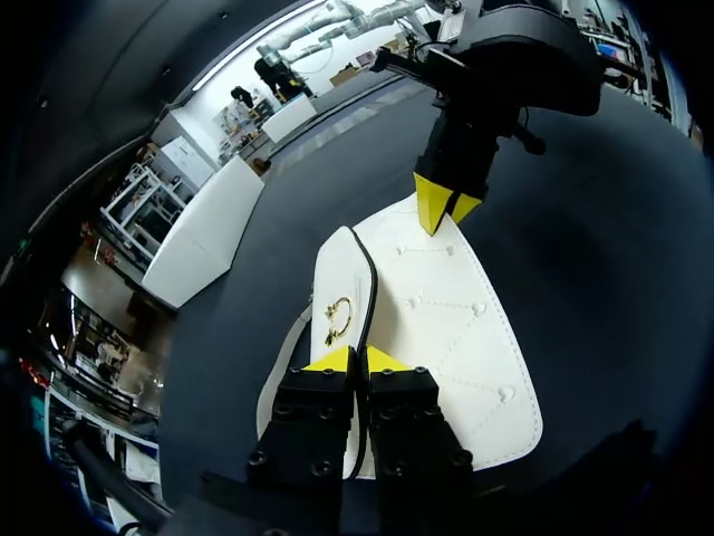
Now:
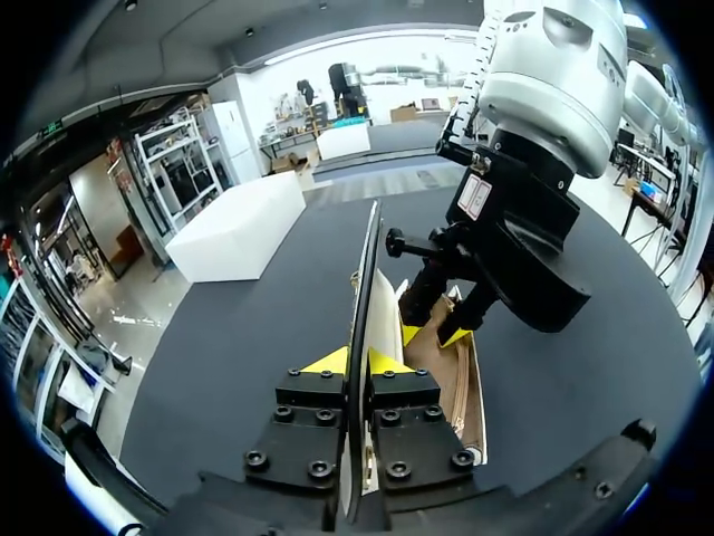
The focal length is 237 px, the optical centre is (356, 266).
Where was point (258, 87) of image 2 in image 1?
[197, 114]
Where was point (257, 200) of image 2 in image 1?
[205, 194]
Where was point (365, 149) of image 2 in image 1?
[311, 115]
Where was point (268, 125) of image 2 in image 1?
[222, 144]
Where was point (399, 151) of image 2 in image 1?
[345, 101]
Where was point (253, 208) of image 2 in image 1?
[201, 201]
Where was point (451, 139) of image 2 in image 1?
moved
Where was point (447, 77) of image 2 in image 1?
[364, 19]
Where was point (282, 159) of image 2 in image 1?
hidden
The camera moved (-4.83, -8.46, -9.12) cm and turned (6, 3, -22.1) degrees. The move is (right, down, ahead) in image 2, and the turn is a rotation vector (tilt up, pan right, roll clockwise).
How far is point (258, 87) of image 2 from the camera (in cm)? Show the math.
Same point in image 1: (197, 114)
Lens distortion: too large to triangulate
Depth by eye ≈ 387.7 cm
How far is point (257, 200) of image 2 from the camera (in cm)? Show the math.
Same point in image 1: (205, 194)
Lens distortion: too large to triangulate
Depth by eye ≈ 57.8 cm
